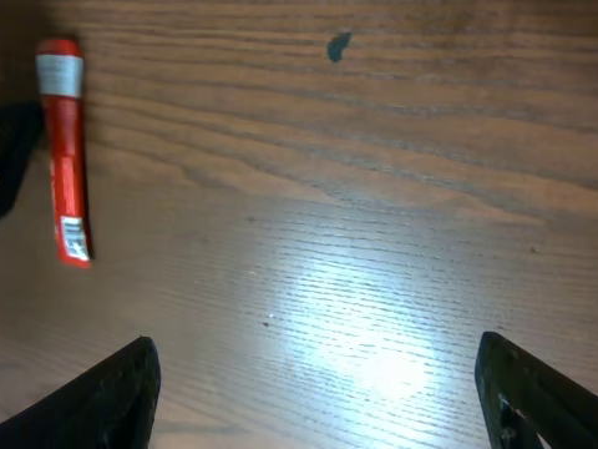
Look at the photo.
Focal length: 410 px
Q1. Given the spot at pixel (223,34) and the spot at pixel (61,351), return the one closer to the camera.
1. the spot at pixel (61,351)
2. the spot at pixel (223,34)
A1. 2.

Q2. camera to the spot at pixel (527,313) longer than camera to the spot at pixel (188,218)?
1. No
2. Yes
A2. 1.

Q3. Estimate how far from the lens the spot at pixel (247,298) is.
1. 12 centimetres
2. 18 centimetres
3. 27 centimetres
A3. 3.

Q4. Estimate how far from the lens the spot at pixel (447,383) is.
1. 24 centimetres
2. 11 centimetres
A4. 1.

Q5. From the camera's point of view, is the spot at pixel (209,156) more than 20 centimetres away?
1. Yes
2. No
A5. 1.

